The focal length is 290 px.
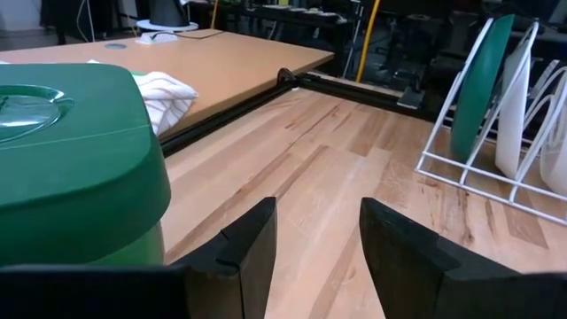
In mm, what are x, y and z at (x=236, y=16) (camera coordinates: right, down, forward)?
(-392, -1169, 2285)

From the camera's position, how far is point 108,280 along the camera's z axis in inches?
1.35

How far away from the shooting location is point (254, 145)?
1.724ft

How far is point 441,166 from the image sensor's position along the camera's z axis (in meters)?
0.519

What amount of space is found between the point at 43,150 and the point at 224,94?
0.660 metres

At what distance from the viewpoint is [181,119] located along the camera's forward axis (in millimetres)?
596

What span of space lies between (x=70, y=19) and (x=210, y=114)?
3579mm

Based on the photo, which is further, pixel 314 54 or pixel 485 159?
pixel 314 54

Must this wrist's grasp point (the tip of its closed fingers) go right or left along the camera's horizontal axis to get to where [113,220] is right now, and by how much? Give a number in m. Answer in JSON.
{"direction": "left", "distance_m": 0.073}

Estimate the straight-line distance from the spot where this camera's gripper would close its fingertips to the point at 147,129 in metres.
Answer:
0.084

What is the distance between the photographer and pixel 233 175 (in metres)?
0.441

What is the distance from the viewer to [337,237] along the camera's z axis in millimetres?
352

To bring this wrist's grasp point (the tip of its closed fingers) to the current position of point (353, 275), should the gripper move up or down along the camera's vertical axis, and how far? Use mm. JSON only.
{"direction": "down", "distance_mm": 102}

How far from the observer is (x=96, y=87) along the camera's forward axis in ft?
0.565

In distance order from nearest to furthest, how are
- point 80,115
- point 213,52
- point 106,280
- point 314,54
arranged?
point 106,280, point 80,115, point 213,52, point 314,54

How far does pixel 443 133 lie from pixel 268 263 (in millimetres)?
670

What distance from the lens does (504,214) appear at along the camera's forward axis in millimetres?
417

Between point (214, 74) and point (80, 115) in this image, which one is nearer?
point (80, 115)

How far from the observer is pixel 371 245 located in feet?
0.297

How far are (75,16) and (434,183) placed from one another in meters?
4.049

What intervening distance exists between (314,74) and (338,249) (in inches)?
27.56

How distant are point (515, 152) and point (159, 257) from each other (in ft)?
1.634

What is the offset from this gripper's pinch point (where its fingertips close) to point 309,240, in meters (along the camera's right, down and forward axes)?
(0.018, 0.074, 0.234)

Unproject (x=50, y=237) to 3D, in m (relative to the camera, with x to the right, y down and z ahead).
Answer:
(-0.077, 0.025, 0.093)

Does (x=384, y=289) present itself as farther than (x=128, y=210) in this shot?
No

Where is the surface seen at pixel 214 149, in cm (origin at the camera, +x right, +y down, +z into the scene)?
(-12.4, -2.3, 50.0)

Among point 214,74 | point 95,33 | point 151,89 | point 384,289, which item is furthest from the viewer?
point 95,33
